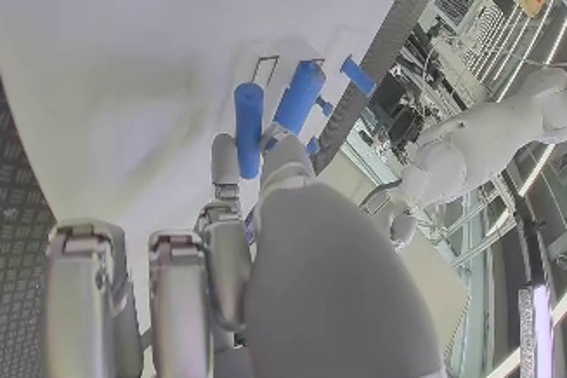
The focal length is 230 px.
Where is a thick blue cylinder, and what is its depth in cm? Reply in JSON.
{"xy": [304, 92], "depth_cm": 15.7}
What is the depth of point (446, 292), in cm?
104.5
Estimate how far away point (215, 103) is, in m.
0.14
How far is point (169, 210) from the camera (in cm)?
17.0
